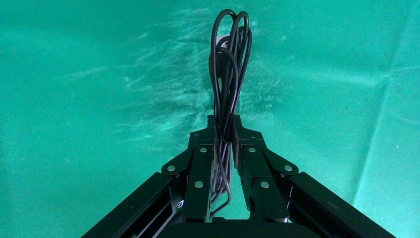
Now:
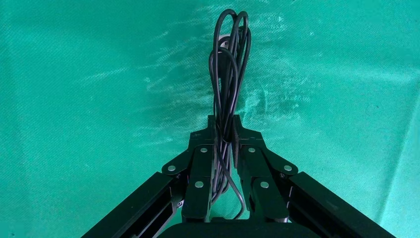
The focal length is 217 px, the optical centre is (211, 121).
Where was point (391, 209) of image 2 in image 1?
[360, 204]
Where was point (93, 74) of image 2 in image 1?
[73, 72]
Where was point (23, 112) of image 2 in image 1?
[2, 108]
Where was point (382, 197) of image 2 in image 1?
[351, 193]
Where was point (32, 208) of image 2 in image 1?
[12, 201]
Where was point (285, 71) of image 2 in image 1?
[259, 73]
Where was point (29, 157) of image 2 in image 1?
[9, 152]
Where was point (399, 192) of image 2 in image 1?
[367, 188]
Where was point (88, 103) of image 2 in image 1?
[69, 100]
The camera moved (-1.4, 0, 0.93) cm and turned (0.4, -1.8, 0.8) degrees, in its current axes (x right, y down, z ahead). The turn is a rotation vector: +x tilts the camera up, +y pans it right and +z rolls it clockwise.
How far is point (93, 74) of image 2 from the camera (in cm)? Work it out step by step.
Same point in image 1: (73, 72)
Lens distortion: small
Without the rotation = (73, 72) rotated by (-0.4, 1.8, -0.8) degrees = (82, 76)
Shift in x = 82 - 93 = -11 px
Pixels from centre = 82 - 211 = -129 px
Depth = (focal length * move right - pixels from centre * move ahead) / shift = (217 * (-1.4) - (-129) * 0.93) / (-11) = (-303.8 - (-119.97)) / (-11) = -183.83 / (-11) = 16.7 cm
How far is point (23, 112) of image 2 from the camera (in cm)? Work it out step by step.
Same point in image 1: (2, 108)
Lens distortion: small
Without the rotation = (2, 108) rotated by (-0.4, 1.8, -0.8) degrees = (15, 113)
Shift in x = 15 - 23 = -8 px, too small to triangulate
Depth: about 15.8 cm
